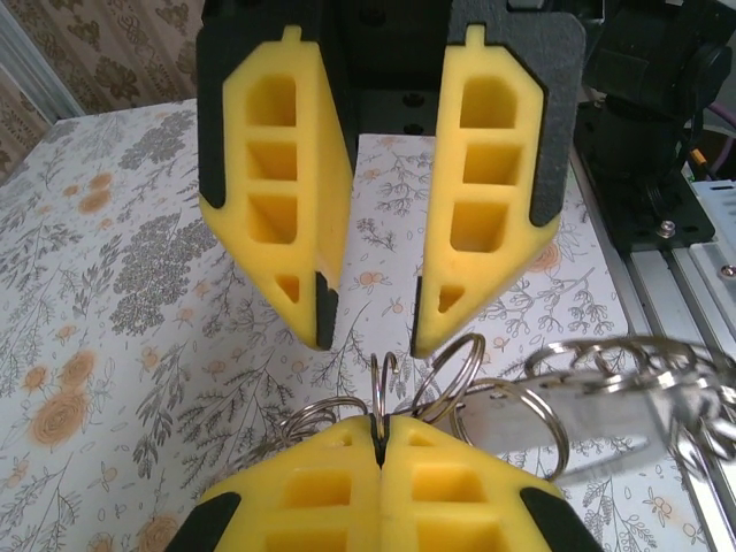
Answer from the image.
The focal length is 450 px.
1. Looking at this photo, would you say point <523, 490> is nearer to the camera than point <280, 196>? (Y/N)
Y.
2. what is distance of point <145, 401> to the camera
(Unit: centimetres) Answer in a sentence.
Point <145, 401> sits about 34.4 centimetres away.
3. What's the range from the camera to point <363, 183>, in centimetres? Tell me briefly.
Roughly 46.1 centimetres from the viewpoint.
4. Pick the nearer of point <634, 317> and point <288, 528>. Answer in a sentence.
Point <288, 528> is nearer the lens.
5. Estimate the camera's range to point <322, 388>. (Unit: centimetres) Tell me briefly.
Estimated at 32.4 centimetres.
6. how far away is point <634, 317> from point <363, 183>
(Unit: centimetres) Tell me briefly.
Around 27.3 centimetres.
